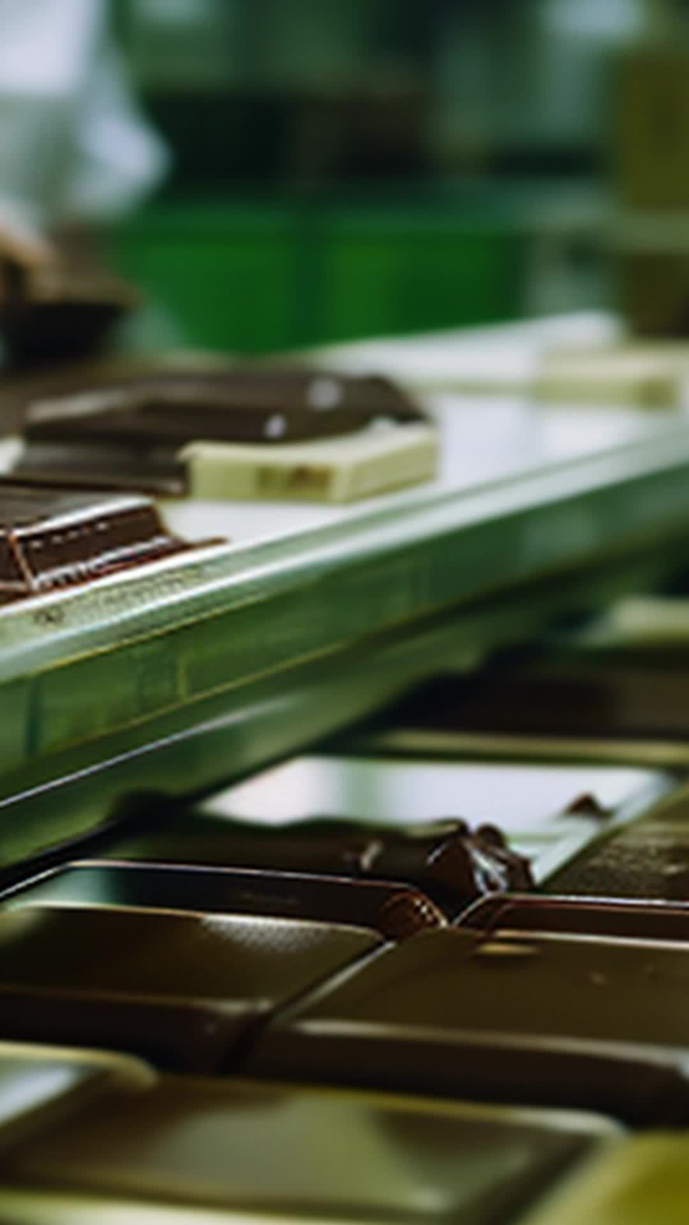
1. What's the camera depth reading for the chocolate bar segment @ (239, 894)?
0.471 m
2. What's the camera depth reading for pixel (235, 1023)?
0.421 m
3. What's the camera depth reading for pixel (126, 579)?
0.454 m
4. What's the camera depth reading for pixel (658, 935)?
0.458 m
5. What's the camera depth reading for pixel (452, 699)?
0.620 m
